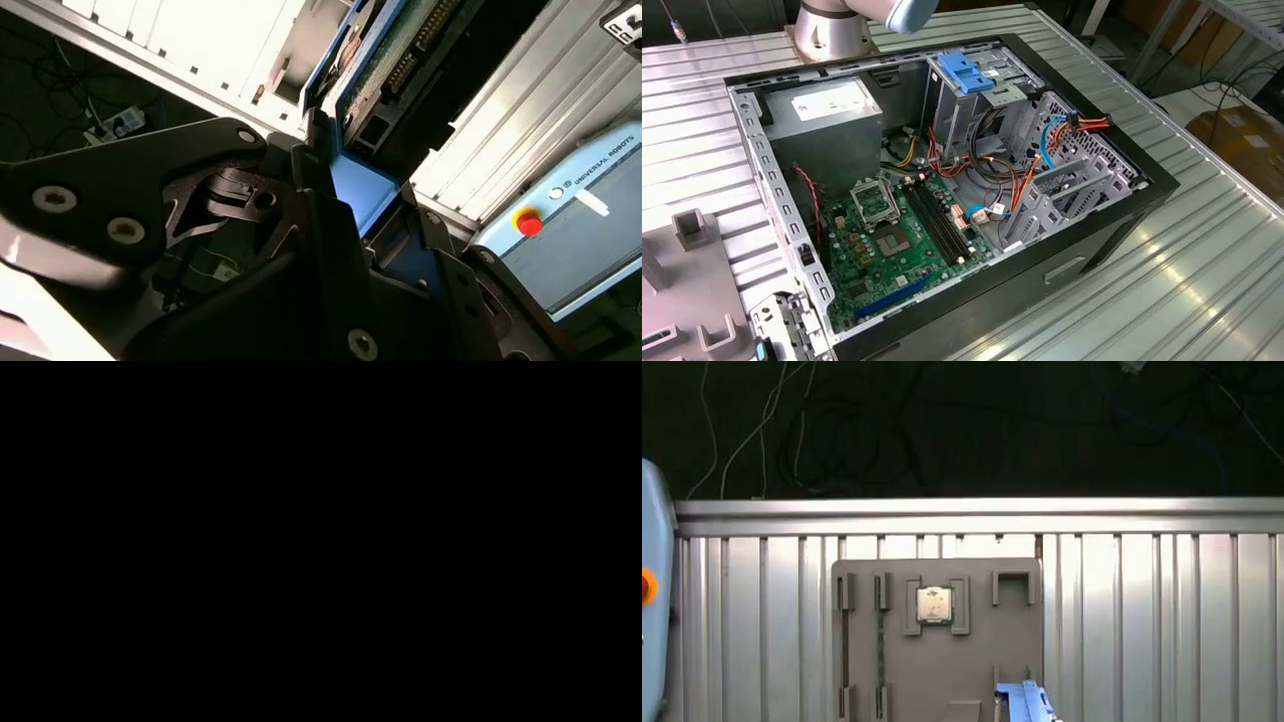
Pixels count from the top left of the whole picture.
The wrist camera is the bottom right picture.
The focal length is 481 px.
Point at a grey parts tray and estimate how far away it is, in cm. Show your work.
Position in the image: (977, 662)
Edges: (832, 672), (1042, 669)
Apparent size = sqrt((1042 - 832)^2 + (672 - 669)^2) = 210 px
Physical size ≈ 20.5 cm
Depth = focal length * physical size / apparent size = 481 * 20.5 / 210 = 47.0 cm
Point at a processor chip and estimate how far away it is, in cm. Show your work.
Position in the image: (936, 605)
Edges: (935, 587), (935, 623)
Apparent size = 623 - 587 = 36 px
Physical size ≈ 3.5 cm
Depth = focal length * physical size / apparent size = 481 * 3.5 / 36 = 46.8 cm
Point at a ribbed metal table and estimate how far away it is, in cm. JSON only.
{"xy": [1198, 676], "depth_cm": 48.4}
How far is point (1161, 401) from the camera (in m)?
1.306
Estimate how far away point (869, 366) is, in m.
1.293
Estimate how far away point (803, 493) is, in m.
1.302
